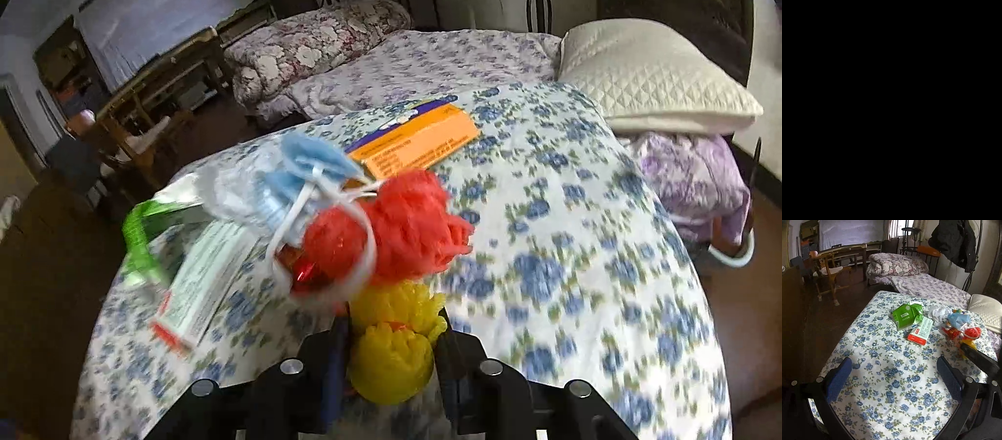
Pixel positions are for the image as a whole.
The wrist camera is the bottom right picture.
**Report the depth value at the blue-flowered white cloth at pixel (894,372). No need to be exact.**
8 inches

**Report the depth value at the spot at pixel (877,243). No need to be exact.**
94 inches

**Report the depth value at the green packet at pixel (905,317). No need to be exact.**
10 inches

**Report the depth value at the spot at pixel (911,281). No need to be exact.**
41 inches

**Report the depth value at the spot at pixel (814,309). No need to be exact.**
46 inches

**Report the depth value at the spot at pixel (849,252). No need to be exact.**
51 inches

